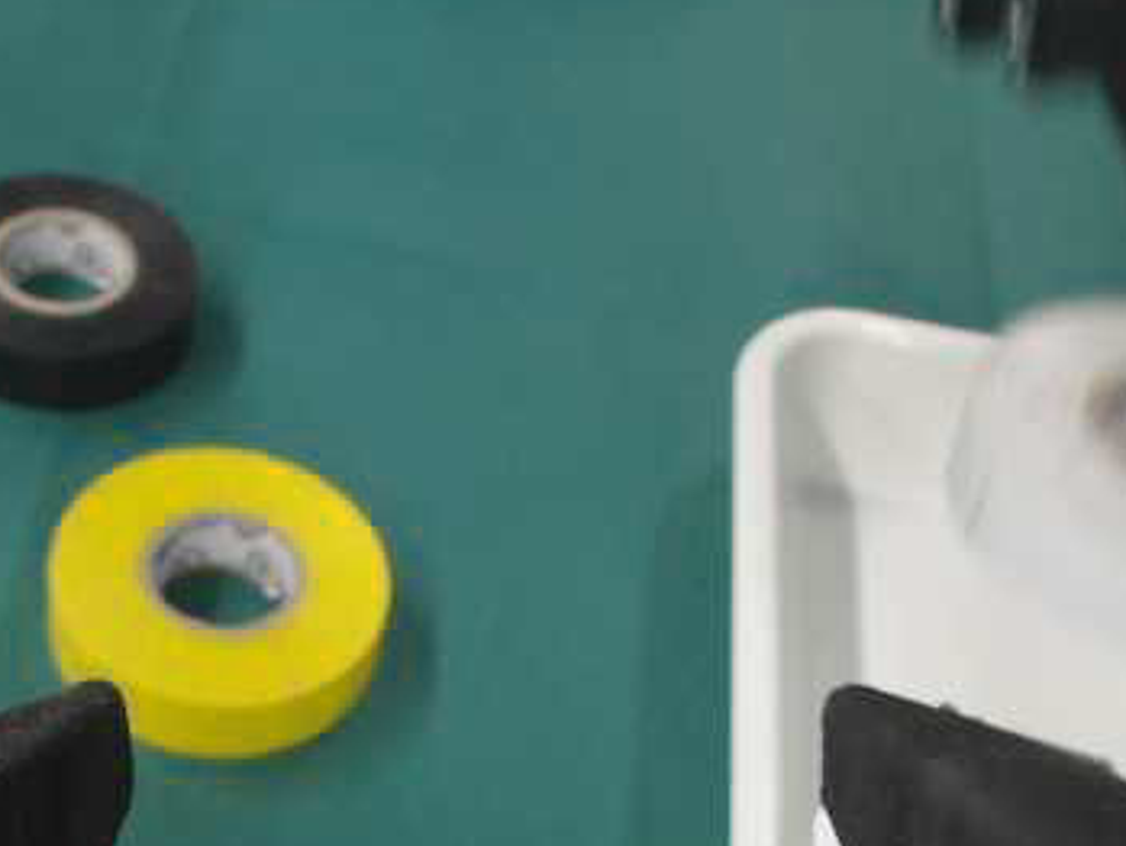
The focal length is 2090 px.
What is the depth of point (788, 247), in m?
0.597
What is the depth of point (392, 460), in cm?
51.6
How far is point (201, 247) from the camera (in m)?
0.551
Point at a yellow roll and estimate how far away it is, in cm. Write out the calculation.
Location: (214, 692)
Opposite edges: (50, 603), (388, 603)
Span in the image = 388 - 50 = 338 px
Actual span ≈ 7.3 cm
Depth = focal length · actual span / span in the image = 2090 · 7.3 / 338 = 45.1 cm
